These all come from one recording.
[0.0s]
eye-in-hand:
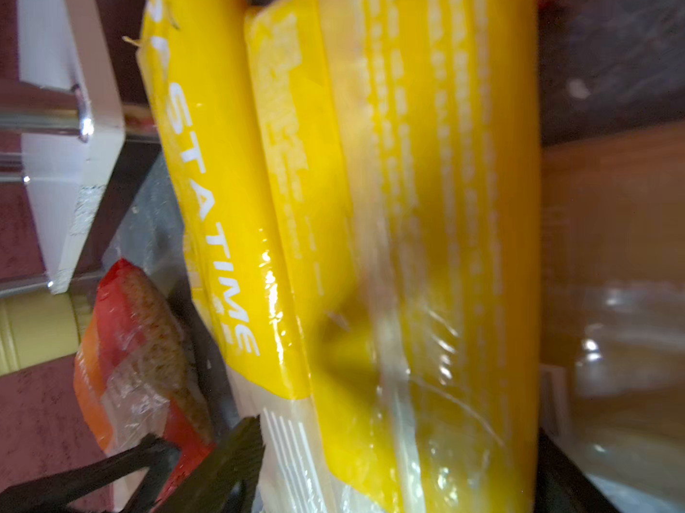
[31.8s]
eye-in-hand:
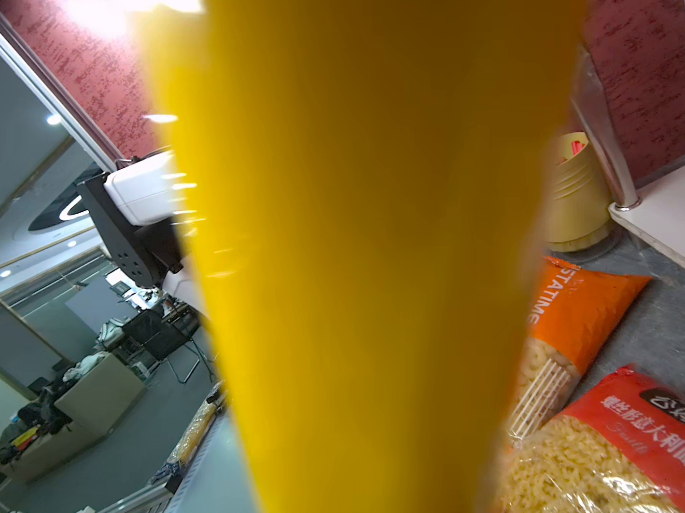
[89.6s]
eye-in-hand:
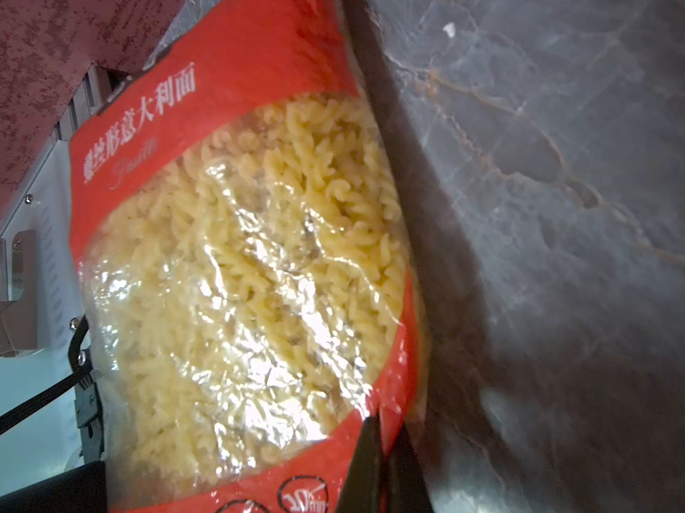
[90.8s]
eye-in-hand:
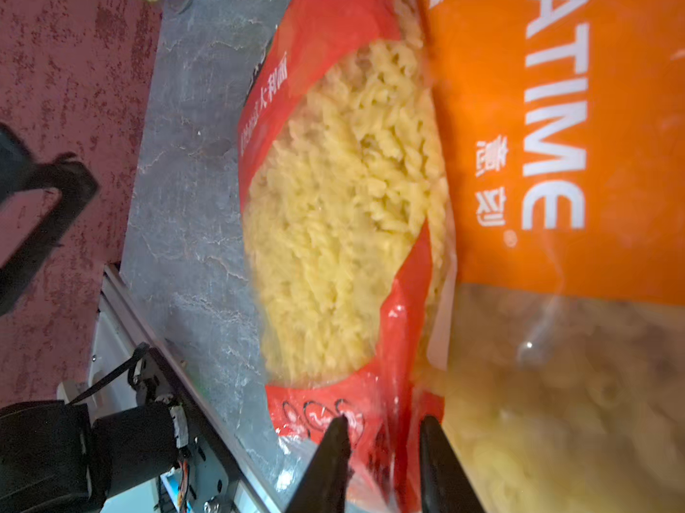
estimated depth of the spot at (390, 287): 106 millimeters
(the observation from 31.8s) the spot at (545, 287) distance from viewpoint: 389 millimeters
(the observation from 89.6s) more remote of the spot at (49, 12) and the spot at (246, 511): the spot at (49, 12)
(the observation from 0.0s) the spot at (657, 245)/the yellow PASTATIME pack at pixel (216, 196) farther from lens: the yellow PASTATIME pack at pixel (216, 196)
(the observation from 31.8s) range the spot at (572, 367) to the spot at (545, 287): 102 millimeters
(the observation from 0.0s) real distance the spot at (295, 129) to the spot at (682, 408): 105 millimeters
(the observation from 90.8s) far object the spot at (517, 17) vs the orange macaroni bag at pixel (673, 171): the spot at (517, 17)
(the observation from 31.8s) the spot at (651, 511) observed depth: 189 millimeters
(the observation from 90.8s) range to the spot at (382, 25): 105 millimeters
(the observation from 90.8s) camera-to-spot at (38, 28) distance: 417 millimeters
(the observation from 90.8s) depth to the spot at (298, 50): 138 millimeters
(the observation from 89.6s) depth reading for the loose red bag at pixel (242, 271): 107 millimeters
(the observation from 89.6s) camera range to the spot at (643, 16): 83 millimeters
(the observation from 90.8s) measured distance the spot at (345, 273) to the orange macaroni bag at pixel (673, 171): 98 millimeters
